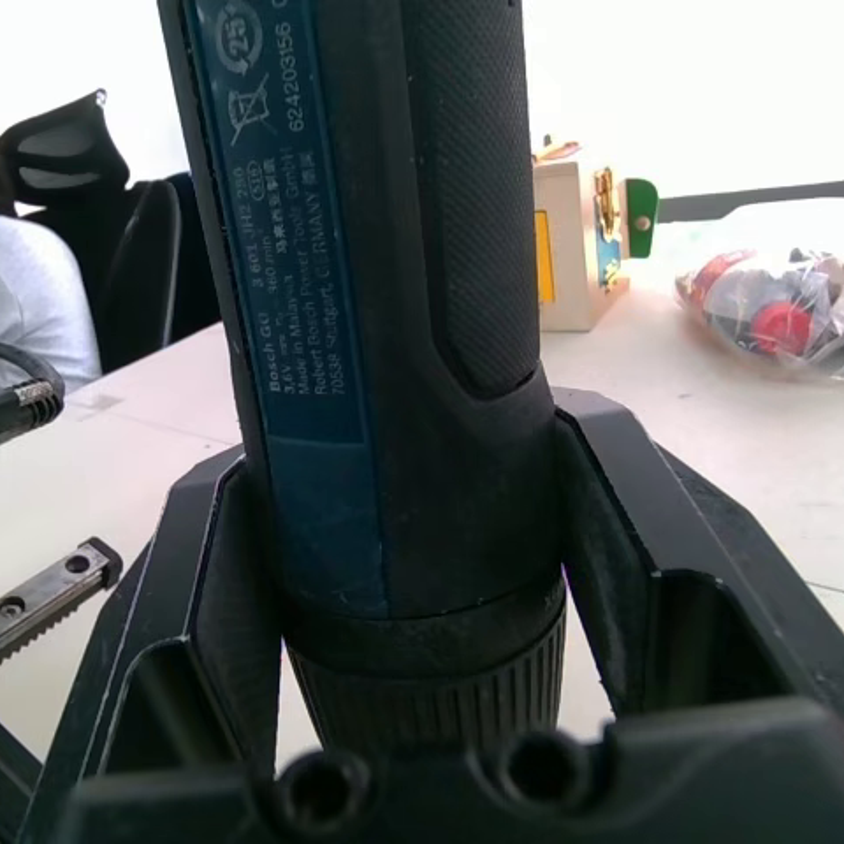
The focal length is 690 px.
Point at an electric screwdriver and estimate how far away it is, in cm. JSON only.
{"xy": [357, 127], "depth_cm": 5.9}
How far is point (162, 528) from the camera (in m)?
0.075
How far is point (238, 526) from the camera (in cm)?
7.8
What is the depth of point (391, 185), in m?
0.061
